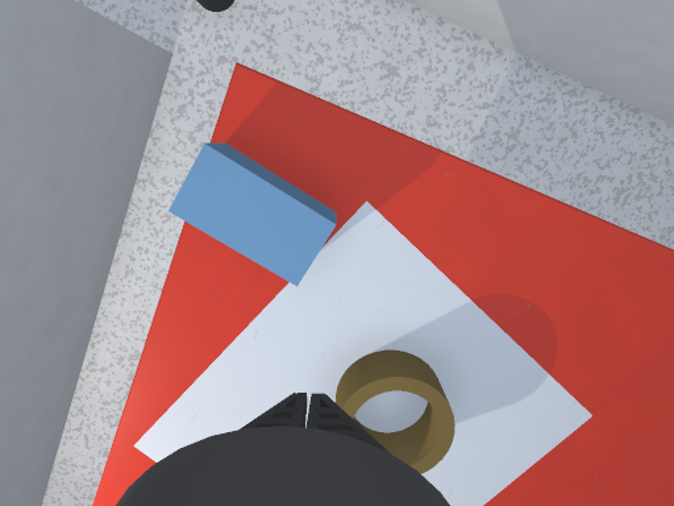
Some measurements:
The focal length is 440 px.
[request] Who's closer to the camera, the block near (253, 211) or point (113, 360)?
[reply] The block near (253, 211).
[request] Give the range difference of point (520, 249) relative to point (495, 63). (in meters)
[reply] -0.526 m.
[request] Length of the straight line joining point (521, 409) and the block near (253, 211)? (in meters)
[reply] 0.320 m.
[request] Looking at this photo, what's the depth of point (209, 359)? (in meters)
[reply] 0.407 m.
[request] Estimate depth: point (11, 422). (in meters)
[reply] 0.824 m.
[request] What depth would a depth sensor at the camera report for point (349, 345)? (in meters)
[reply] 0.405 m.
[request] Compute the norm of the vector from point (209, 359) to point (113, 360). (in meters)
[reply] 0.806 m.
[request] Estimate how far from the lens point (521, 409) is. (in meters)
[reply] 0.423 m.
